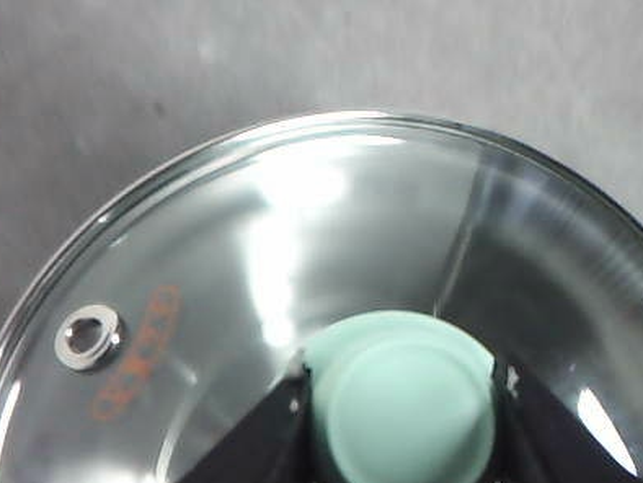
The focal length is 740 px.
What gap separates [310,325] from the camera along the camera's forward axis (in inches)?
6.81

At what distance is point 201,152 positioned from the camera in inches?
7.18

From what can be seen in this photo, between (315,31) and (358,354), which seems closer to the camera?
(358,354)

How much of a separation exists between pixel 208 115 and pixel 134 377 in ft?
0.673

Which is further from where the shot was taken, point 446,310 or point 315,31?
point 315,31

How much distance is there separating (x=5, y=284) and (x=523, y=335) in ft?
0.750

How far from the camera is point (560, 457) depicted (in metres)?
0.087

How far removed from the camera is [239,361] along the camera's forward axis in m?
0.172

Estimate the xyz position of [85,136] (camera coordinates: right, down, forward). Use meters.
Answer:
(-0.105, -0.048, 0.347)

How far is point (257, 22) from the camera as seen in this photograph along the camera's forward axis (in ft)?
1.223

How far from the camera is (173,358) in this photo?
17.0 centimetres

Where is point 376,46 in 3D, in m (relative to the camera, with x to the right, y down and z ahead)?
(0.027, -0.099, 0.370)

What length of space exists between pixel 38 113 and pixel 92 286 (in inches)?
8.14

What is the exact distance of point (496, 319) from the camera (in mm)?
176

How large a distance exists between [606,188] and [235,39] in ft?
0.639

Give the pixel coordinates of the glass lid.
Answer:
(281,258)

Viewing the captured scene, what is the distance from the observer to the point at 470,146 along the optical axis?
181 millimetres

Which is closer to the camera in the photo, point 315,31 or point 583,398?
point 583,398
